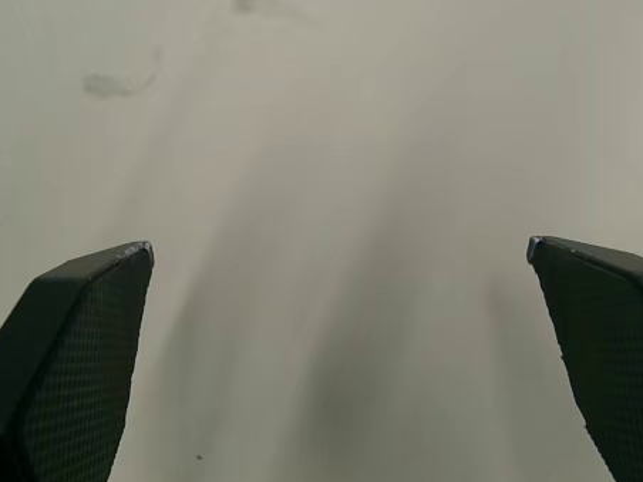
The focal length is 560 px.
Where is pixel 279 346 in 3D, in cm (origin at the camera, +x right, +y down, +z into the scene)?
(-1.0, 2.6, 13.9)

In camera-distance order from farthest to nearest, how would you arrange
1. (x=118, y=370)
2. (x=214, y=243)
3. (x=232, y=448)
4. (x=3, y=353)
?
1. (x=214, y=243)
2. (x=232, y=448)
3. (x=118, y=370)
4. (x=3, y=353)

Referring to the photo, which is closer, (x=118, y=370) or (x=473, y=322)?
(x=118, y=370)

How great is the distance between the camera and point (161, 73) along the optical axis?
0.580ft

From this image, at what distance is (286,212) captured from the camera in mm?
152

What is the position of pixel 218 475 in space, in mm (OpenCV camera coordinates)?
(-23, 53, 127)

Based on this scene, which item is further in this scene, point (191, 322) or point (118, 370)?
point (191, 322)

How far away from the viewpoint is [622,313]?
0.078 metres

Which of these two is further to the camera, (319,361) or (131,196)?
(131,196)

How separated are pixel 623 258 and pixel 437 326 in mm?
55

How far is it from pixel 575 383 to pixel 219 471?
0.256 feet

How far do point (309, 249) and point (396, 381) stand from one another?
1.56 inches

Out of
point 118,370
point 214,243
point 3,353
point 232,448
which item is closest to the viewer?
point 3,353

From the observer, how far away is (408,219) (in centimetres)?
14.6

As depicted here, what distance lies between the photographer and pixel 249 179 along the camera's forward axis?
0.157 meters

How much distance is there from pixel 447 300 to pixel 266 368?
4.6 centimetres

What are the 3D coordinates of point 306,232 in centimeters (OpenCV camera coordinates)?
(-0.4, -0.2, 14.9)

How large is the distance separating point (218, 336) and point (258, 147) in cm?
5.6

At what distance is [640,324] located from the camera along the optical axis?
2.92 inches

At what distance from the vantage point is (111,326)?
0.080 metres

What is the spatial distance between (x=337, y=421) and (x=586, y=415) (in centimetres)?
5.6

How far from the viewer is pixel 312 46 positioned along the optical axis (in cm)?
17.4

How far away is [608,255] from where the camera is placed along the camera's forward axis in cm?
8.8
